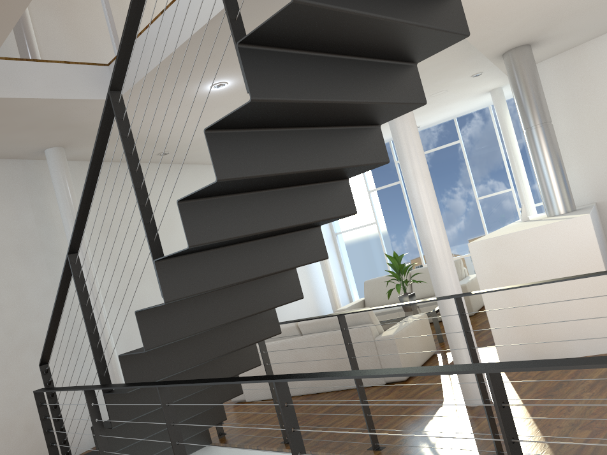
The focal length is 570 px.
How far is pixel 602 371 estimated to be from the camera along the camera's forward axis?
3078 mm

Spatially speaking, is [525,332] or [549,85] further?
[549,85]

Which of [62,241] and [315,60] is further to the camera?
[62,241]

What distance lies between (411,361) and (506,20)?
95.6 inches

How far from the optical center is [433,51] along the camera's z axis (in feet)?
7.08

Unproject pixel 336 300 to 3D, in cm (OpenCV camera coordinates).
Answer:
(47, 104, 804)

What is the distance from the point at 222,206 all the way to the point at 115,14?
2.49 m

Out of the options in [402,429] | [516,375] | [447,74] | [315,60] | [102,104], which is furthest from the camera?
[447,74]

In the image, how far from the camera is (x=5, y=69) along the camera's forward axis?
343 centimetres

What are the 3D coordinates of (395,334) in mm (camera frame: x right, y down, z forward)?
(655, 759, 3985)

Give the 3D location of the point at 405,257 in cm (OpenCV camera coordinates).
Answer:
(155, 45, 858)

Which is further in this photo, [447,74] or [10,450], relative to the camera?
[447,74]

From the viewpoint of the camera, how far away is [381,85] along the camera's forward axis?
2.06 m

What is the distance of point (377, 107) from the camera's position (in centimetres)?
208

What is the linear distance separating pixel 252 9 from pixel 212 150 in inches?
64.0

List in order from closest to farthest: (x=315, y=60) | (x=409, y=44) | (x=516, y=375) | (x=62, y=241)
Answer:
1. (x=315, y=60)
2. (x=409, y=44)
3. (x=516, y=375)
4. (x=62, y=241)

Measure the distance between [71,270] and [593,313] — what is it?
2950 mm

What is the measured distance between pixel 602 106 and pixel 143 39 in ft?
12.4

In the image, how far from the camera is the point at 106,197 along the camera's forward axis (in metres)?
5.31

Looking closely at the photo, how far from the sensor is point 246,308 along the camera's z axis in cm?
265

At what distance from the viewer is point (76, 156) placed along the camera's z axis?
196 inches

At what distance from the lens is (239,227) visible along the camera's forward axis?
210 cm

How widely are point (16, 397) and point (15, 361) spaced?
26 cm
